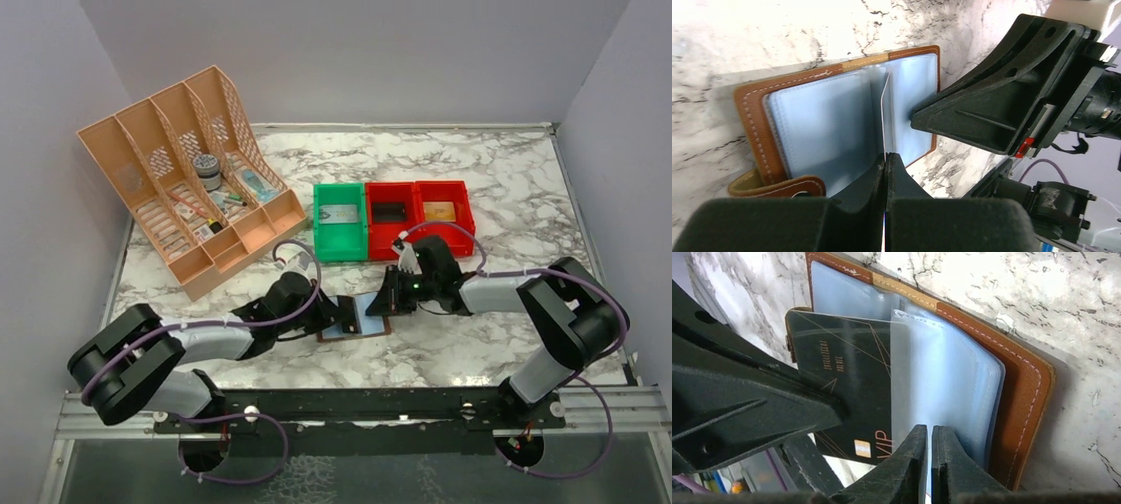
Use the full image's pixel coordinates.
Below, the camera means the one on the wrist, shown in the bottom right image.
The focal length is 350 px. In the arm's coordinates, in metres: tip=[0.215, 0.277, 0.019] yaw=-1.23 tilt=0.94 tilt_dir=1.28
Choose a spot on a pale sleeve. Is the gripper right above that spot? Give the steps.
Pale sleeve: pixel (951, 372)
Spot straight below the gripper: (951, 423)
Gap right in the image ≈ 0.011 m
Gap up in the image ≈ 0.030 m
Image right, in the arm's axes = (cos(yaw), sin(yaw)) = (cos(-1.23), sin(-1.23)) = (0.334, -0.942)
Image up, in the arm's axes = (-sin(yaw), cos(yaw)) = (0.942, 0.334)
Move = gap right × image right + gap up × image up = 0.011 × (0.334, -0.942) + 0.030 × (0.942, 0.334) = (0.032, 0.000) m
Target = tip + move = (0.215, 0.277) + (0.032, 0.000) = (0.247, 0.277) m
Length of the move = √(0.032² + 0.000²) = 0.032 m
Lined up (within 0.02 m)? 0.032 ≥ 0.02, so no
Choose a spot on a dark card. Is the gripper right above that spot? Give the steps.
Dark card: pixel (856, 363)
Spot straight below the gripper: (951, 423)
Gap right in the image ≈ -0.037 m
Gap up in the image ≈ 0.026 m
Image right, in the arm's axes = (cos(yaw), sin(yaw)) = (cos(-1.23), sin(-1.23)) = (0.334, -0.942)
Image up, in the arm's axes = (-sin(yaw), cos(yaw)) = (0.942, 0.334)
Move = gap right × image right + gap up × image up = -0.037 × (0.334, -0.942) + 0.026 × (0.942, 0.334) = (0.012, 0.044) m
Target = tip + move = (0.215, 0.277) + (0.012, 0.044) = (0.227, 0.321) m
Length of the move = √(0.012² + 0.044²) = 0.046 m
Lined up (within 0.02 m)? 0.046 ≥ 0.02, so no
